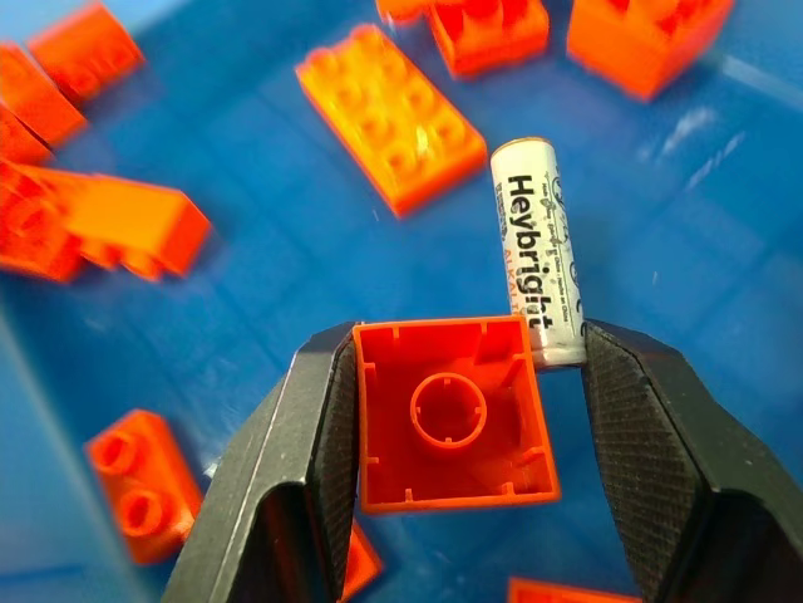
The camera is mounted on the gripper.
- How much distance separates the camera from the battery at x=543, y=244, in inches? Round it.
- 4 inches
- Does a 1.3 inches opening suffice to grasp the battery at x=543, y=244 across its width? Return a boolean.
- True
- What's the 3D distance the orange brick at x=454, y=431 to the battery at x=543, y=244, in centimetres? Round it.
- 4 centimetres
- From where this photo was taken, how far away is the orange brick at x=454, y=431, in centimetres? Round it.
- 10 centimetres
